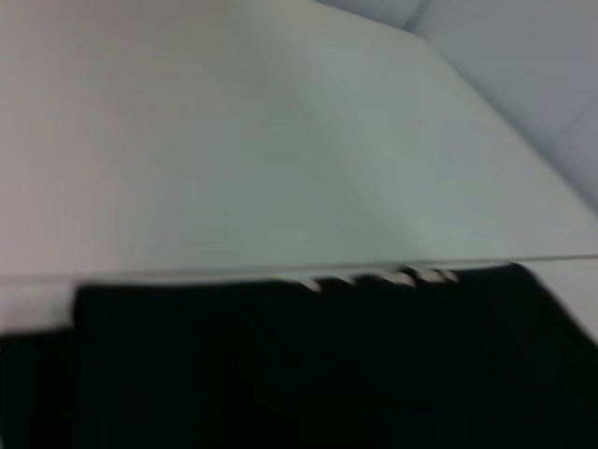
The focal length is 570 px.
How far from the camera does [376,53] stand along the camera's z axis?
90.9cm

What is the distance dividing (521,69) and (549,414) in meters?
0.685

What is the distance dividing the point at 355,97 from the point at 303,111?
13.3 centimetres

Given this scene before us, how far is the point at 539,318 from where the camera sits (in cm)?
54.6

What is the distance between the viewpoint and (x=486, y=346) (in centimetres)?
47.2

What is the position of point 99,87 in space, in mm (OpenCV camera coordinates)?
(-160, -117, 477)

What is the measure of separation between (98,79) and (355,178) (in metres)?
0.257

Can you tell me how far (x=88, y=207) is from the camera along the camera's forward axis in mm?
372

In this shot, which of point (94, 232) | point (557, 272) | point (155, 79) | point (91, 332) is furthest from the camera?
point (557, 272)

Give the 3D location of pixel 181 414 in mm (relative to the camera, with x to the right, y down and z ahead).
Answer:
(-54, 91, 277)

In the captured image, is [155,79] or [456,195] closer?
[155,79]

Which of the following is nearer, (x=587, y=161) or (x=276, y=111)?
(x=276, y=111)

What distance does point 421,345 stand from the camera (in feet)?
1.406

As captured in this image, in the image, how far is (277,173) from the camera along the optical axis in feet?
1.682

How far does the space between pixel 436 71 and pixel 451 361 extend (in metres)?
0.697

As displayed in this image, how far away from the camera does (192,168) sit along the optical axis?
1.495 ft

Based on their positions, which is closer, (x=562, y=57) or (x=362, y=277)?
(x=362, y=277)

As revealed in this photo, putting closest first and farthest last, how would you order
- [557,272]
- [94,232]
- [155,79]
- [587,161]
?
[94,232], [155,79], [557,272], [587,161]

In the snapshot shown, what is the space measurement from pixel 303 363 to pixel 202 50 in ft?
1.318

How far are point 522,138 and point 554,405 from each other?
61.3cm

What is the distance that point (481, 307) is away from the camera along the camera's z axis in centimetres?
51.0

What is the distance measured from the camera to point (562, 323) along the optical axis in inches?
22.12

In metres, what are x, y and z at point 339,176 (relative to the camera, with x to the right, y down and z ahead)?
(0.047, -0.051, 0.564)
